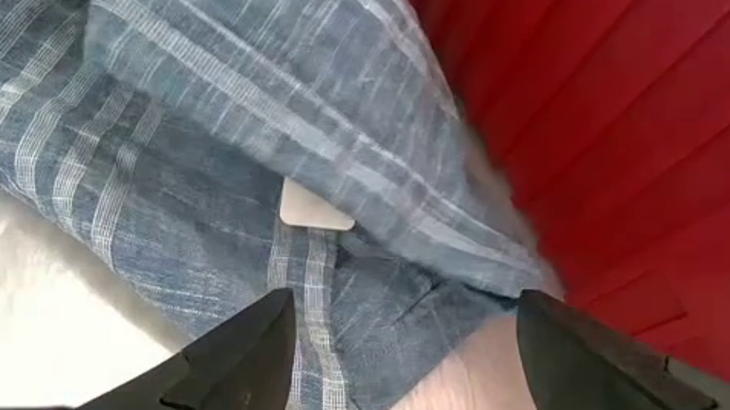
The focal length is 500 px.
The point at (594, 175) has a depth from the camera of 23.1 cm.
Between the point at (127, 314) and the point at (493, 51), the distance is 22.4 cm.
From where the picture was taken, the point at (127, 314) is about 18.7 cm away.
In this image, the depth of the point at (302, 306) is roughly 20.7 cm.
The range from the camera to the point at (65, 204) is 19.8 cm.
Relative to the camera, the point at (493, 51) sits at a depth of 27.7 cm.
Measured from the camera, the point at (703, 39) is 17.7 cm away.
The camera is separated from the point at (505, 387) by 22.6 cm.
